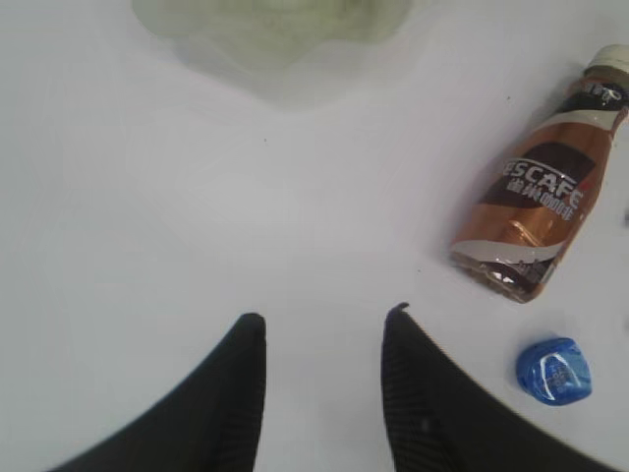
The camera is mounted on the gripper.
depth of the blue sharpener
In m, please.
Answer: 0.300
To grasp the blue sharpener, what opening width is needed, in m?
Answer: 0.042
